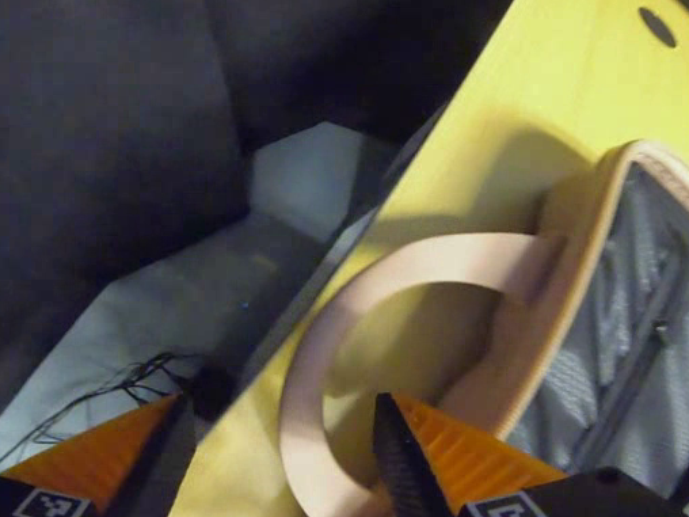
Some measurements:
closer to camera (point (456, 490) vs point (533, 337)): Point (456, 490).
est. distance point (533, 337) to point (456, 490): 7.7 cm.
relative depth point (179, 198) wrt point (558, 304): 49.4 cm.
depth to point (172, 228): 72.2 cm.
